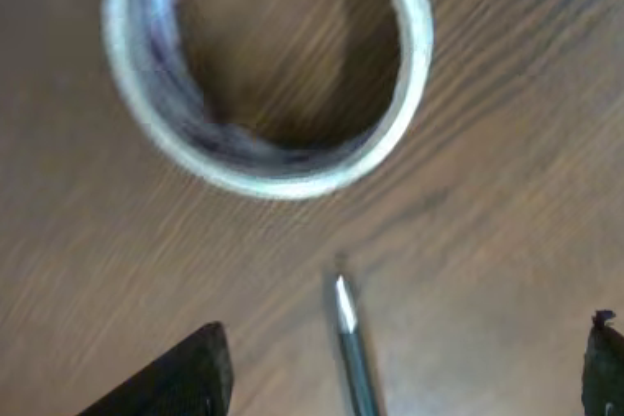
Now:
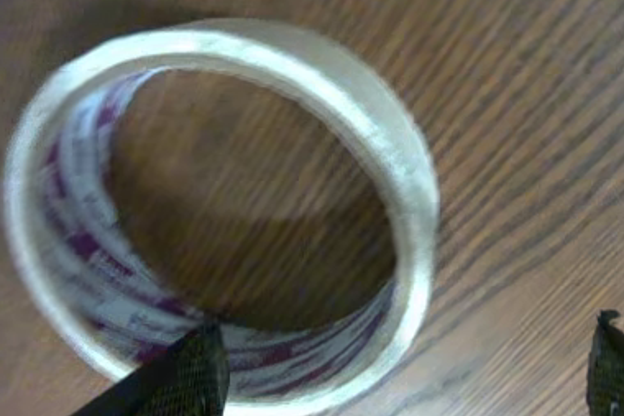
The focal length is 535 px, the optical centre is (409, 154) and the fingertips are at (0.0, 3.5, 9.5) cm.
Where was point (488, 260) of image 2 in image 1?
[467, 94]
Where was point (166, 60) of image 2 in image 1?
out of view
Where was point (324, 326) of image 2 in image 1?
[335, 145]
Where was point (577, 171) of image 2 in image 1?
[540, 22]
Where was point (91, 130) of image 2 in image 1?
out of view
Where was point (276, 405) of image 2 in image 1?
[296, 180]
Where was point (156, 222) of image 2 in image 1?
[212, 48]
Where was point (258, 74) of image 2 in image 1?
out of view
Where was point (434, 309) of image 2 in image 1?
[422, 136]
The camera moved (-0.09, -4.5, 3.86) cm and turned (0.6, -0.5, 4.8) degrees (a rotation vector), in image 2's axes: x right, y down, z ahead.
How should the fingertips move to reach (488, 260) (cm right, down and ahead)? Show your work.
Same point in image 1: (467, 94)
Lens distortion: small
Corrected for the turn = (467, 94) rotated by (-0.6, 0.5, -4.8) degrees = (467, 95)
Shift in y = 95 − 260 = -165 px
Pixels from centre = 95 − 154 = -59 px
Depth = (focal length × move down − pixels from centre × move ahead) / shift = (535 × (-4.5) − (-59) × 3.86) / (-165) = (-2407.5 − (-227.74)) / (-165) = -2179.76 / (-165) = 13.2 cm
Right of the camera = (x − centre x) × depth / focal length = (488 − 409) × 13.2 / 535 = 1.9 cm
Down from the camera = (y − centre y) × depth / focal length = (260 − 154) × 13.2 / 535 = 2.6 cm
From the fingertips = (right, down, depth) − fingertips = (1.9, 2.6, 13.2) − (0.0, 3.5, 9.5) = (1.9, -0.9, 3.7) cm
Between the fingers? no
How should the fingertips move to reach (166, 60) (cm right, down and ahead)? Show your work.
Same point in image 1: out of view, so can't triangulate
Depth ≈ 10.1 cm
Right of the camera = (x − centre x) × depth / focal length = (166 − 409) × 10.1 / 535 = -4.6 cm
Down from the camera = (y − centre y) × depth / focal length = (60 − 154) × 10.1 / 535 = -1.8 cm
From the fingertips = (right, down, depth) − fingertips = (-4.6, -1.8, 10.1) − (0.0, 3.5, 9.5) = (-4.6, -5.3, 0.6) cm
Between the fingers? no
